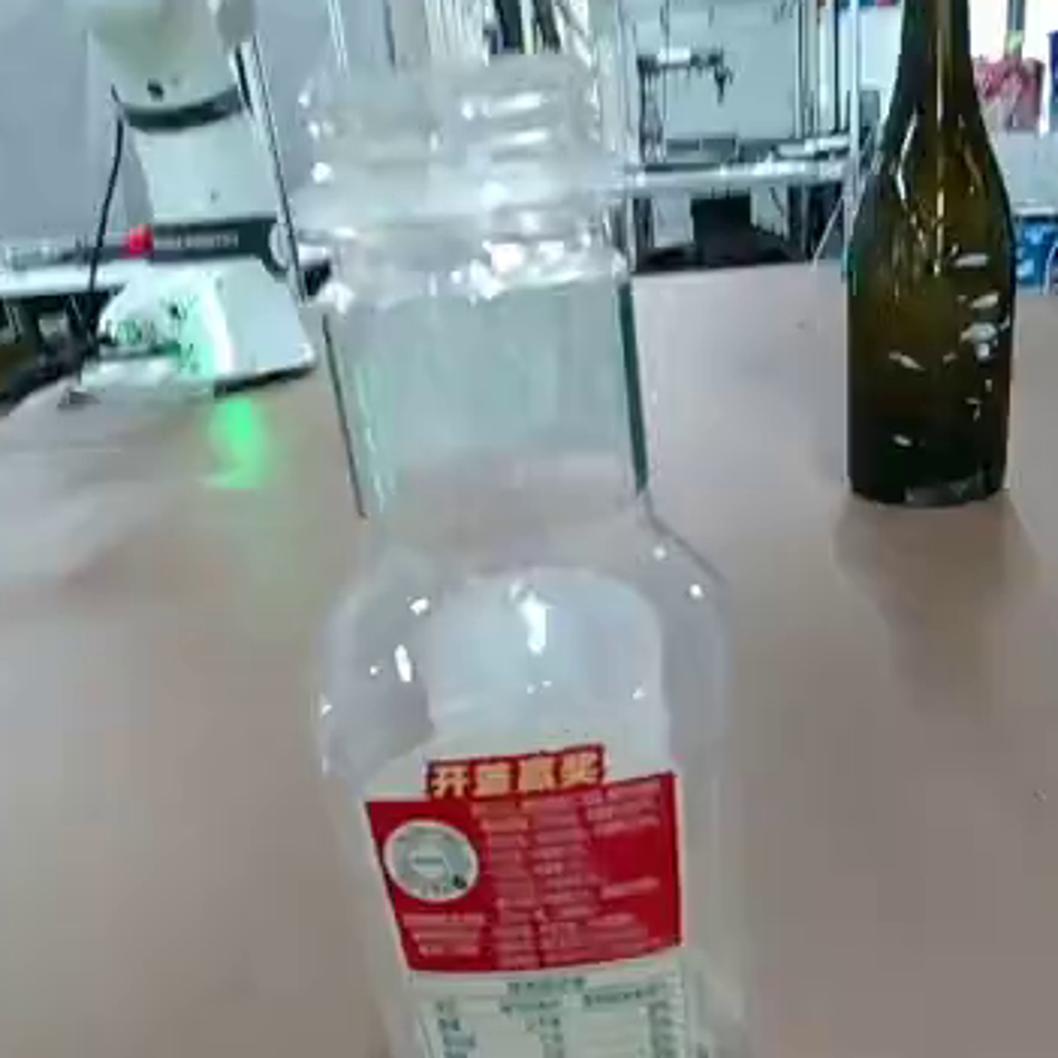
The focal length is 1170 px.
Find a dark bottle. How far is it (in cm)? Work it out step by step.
Position in the image: (932, 290)
Endpoints: (854, 232), (1011, 232)
Size in pixels = 1011 − 854 = 157 px
Real size ≈ 7.7 cm
Distance = focal length × real size ÷ size in pixels = 1170 × 7.7 ÷ 157 = 57.4 cm
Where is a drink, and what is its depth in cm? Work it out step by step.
Position in the image: (525, 664)
Endpoints: (322, 718), (725, 693)
Size in pixels = √((725 − 322)² + (718 − 693)²) = 404 px
Real size ≈ 5.4 cm
Distance = focal length × real size ÷ size in pixels = 1170 × 5.4 ÷ 404 = 15.6 cm
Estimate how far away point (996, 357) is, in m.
0.596
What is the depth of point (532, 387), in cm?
14.1
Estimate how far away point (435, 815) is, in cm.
15.2
